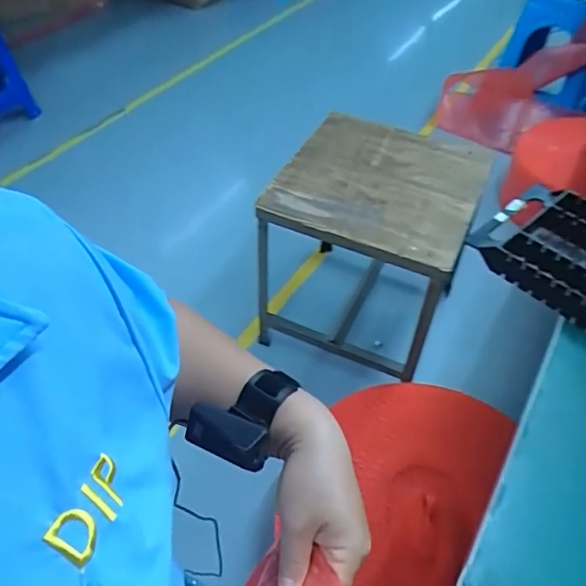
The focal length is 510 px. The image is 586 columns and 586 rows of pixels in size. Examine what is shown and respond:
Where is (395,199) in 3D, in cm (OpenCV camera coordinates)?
(20.9, -19.0, 104.1)

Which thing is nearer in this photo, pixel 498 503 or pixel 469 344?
pixel 498 503

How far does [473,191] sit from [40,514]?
39.38 inches

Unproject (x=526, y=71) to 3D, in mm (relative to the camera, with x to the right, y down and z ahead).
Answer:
(910, -863, 2004)

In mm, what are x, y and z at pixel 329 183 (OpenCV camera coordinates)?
(81, -244, 1141)

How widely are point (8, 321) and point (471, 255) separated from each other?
126.6 cm

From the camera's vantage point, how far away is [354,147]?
117.8 cm

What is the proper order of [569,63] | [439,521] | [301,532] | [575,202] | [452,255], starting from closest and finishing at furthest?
[301,532]
[575,202]
[439,521]
[452,255]
[569,63]

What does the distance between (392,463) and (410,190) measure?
0.551 m

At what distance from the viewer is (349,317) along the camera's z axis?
1445 mm

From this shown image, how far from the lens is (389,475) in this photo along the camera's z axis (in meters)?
0.922

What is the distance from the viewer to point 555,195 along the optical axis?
57.2cm

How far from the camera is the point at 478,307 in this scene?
144.0cm

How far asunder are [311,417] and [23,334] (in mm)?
255

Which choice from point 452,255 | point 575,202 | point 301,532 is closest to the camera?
point 301,532

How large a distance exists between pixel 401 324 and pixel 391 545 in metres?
0.635

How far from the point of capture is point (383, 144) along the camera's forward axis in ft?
3.810

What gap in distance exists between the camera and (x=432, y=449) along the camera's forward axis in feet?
3.164

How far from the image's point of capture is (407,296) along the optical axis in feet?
4.629

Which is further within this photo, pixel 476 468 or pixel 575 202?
pixel 476 468

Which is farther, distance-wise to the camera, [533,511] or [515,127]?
[515,127]

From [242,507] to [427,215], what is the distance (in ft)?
2.156

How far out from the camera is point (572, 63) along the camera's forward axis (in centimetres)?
193.7
